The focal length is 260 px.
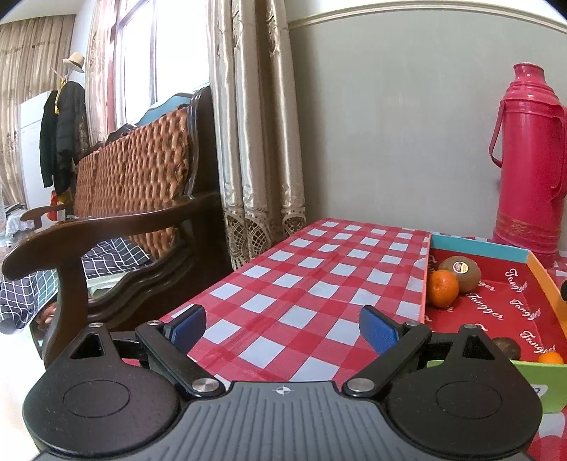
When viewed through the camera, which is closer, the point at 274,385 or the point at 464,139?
the point at 274,385

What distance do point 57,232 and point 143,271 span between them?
284mm

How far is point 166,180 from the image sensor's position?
0.731 meters

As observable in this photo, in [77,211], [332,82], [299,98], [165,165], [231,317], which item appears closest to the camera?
[231,317]

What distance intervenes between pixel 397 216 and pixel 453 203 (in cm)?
14.1

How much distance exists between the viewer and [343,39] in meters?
0.494

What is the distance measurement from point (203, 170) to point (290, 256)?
418 millimetres

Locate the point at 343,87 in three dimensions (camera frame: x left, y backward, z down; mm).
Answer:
(-144, -547, -380)

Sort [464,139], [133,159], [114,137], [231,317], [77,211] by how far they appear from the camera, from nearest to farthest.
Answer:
[231,317] < [464,139] < [133,159] < [114,137] < [77,211]

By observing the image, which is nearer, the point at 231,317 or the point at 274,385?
the point at 274,385

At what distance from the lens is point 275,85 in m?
0.549

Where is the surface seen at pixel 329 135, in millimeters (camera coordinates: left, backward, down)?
(-113, -612, -272)

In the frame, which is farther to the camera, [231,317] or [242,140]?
[242,140]

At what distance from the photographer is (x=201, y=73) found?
0.893 m

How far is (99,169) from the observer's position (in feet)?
3.825

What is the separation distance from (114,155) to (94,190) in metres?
0.370

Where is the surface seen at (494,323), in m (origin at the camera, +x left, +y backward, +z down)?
(-0.238, -0.218, 0.089)

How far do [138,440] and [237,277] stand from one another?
34.3 centimetres

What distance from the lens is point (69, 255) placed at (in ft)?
1.282

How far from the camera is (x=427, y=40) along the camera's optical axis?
0.389 m

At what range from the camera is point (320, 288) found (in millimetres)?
335

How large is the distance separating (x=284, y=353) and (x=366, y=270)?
0.637 feet

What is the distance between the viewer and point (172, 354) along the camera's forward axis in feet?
0.239
